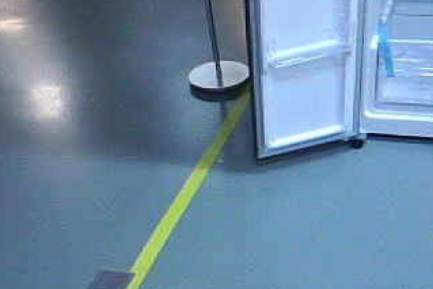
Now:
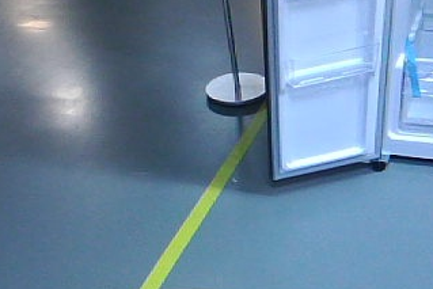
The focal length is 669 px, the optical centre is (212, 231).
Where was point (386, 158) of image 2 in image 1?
[363, 135]
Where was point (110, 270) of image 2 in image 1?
[105, 247]
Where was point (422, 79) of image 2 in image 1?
[396, 59]
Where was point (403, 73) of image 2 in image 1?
[378, 54]
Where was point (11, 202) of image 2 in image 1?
[4, 188]
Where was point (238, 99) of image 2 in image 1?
[220, 86]
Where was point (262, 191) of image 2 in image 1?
[248, 170]
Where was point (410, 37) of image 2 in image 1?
[383, 19]
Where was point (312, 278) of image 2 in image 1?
[298, 247]
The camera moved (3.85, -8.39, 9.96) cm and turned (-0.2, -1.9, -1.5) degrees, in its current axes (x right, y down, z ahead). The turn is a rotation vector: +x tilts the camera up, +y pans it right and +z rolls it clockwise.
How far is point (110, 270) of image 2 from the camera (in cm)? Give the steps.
In image 1: (105, 247)
Lens distortion: small
Corrected for the turn = (105, 247) rotated by (0.2, 1.9, 1.5) degrees = (127, 242)
Parallax in y = 242 - 270 = -28 px
Pixels from centre = 242 - 231 = 11 px
Depth = (focal length · move down - pixels from centre · move ahead) / parallax = (669 · (-8.39) - 11 · 9.96) / (-28) = (-5612.91 - 109.56) / (-28) = -5722.47 / (-28) = 204.4 cm
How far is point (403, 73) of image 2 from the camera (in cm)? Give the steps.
In image 1: (378, 54)
Lens distortion: small
Corrected for the turn = (378, 54) rotated by (0.2, 1.9, 1.5) degrees = (407, 55)
Parallax in y = 55 - 73 = -18 px
Pixels from centre = 55 - 231 = -176 px
Depth = (focal length · move down - pixels from centre · move ahead) / parallax = (669 · (-8.39) - (-176) · 9.96) / (-18) = (-5612.91 - (-1752.96)) / (-18) = -3859.95 / (-18) = 214.4 cm
